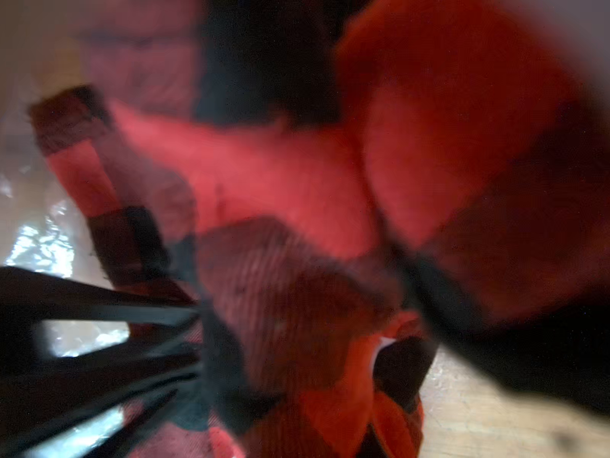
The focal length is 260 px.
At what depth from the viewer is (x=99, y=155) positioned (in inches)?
4.38

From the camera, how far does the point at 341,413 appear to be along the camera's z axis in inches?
2.56

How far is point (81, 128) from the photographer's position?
0.11 meters

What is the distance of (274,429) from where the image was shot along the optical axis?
63 millimetres

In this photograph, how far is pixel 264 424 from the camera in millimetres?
63

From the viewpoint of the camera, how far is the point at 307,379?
65mm

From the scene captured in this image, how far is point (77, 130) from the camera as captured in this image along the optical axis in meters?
0.11

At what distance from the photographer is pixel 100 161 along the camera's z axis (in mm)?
112

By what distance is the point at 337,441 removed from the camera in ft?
0.20
